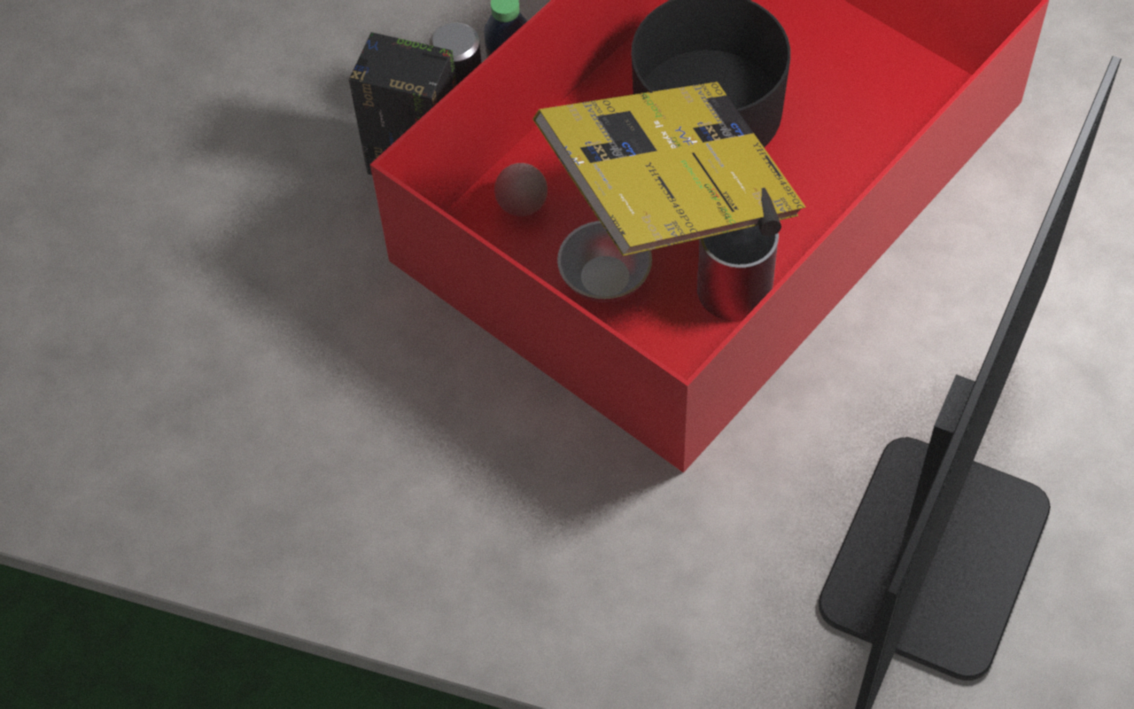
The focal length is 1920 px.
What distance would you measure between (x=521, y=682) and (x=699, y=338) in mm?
414

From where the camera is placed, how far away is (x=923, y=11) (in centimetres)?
212.5

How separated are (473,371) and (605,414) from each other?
0.146 meters

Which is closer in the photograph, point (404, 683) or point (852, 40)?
point (852, 40)

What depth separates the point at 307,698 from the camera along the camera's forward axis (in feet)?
8.741

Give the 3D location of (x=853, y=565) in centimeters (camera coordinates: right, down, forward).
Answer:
(27.3, 20.1, 182.8)

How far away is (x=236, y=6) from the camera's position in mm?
2233

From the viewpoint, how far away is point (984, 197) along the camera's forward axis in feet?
6.758

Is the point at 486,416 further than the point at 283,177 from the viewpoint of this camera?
No

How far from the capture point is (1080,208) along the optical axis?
204.8 cm

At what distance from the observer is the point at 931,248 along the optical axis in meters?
2.027

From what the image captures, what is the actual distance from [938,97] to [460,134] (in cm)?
54.3

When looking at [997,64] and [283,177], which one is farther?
[283,177]

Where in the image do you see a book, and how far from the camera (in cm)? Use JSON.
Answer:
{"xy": [666, 166], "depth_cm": 187.4}

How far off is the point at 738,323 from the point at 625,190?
236 mm

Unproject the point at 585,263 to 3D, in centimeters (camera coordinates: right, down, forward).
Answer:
(1.9, -9.6, 202.1)

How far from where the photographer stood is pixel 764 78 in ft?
7.022

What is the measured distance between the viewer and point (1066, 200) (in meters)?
1.563

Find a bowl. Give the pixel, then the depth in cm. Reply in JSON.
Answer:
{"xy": [601, 265], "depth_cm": 202.0}
